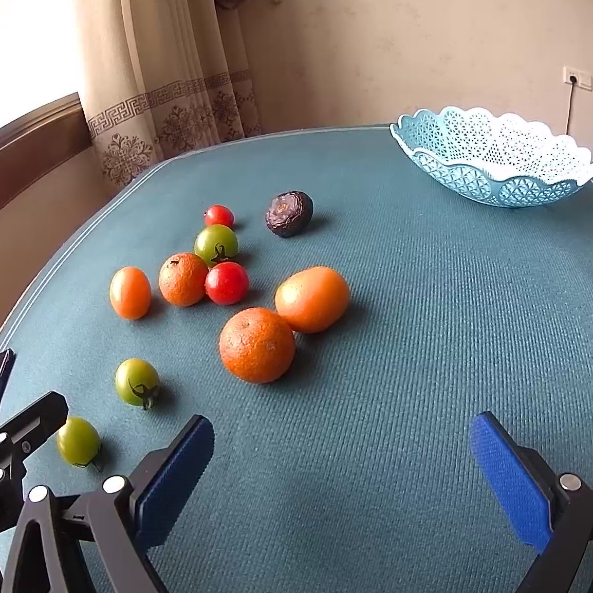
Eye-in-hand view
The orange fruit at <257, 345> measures 3.9cm across.
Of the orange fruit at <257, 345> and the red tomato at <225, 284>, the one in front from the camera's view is the orange fruit.
